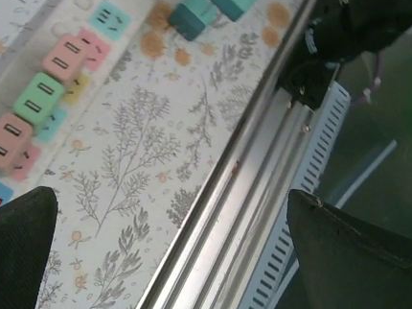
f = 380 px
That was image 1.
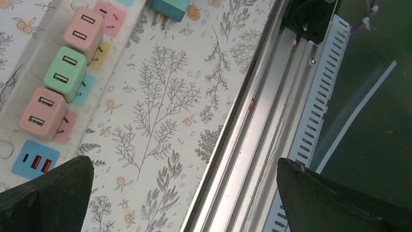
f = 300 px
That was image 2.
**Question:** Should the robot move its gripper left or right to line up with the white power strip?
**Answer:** Left

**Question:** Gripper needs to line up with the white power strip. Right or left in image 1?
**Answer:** Left

